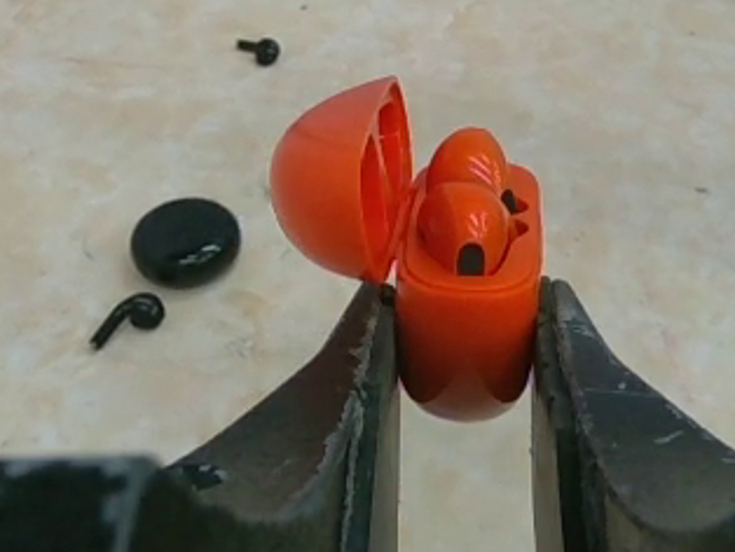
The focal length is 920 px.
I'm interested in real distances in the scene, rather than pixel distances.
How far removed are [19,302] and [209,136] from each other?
0.455ft

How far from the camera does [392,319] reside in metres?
0.125

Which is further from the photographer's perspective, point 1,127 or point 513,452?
point 1,127

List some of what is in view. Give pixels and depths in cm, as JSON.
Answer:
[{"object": "black disc", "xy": [186, 242], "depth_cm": 42.0}, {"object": "black earbud", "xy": [132, 312], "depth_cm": 40.4}, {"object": "red earbud", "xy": [471, 232], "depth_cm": 12.0}]

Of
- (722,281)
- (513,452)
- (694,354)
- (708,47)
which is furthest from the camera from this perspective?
(708,47)

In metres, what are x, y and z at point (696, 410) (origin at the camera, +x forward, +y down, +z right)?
(0.366, 0.055, 0.134)

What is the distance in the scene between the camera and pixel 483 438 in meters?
0.362

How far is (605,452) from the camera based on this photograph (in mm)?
79

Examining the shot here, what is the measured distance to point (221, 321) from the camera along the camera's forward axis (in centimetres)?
41.0

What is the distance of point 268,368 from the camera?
39.0cm

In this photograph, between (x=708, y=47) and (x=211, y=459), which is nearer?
(x=211, y=459)

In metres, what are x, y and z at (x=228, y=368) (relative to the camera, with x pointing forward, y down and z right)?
(0.391, 0.037, -0.056)

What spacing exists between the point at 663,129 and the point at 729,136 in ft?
0.122

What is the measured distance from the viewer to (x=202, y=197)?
0.441 meters

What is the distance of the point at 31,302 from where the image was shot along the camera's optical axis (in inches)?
16.62

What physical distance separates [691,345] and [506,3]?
0.311 m

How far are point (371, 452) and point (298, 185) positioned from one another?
0.142ft

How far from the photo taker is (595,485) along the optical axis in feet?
0.245
